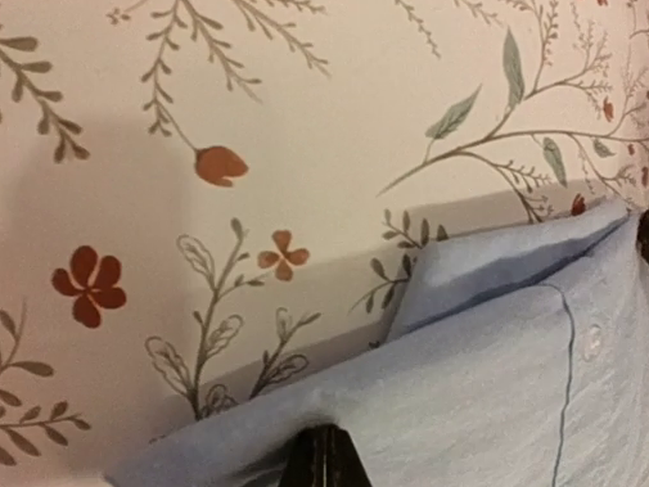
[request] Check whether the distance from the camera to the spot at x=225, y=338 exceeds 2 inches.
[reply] Yes
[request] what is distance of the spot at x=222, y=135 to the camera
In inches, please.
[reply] 3.7 inches
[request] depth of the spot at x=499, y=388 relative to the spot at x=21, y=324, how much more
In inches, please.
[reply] 1.4 inches
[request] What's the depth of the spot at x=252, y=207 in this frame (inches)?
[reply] 3.9 inches
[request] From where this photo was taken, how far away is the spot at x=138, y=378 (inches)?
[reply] 3.6 inches
